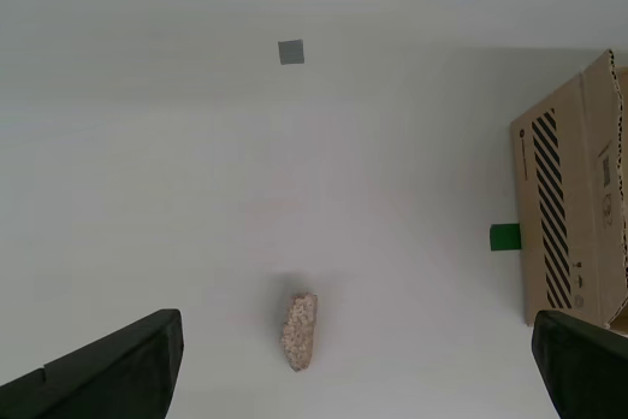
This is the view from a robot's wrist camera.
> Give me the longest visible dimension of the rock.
6.5 cm.
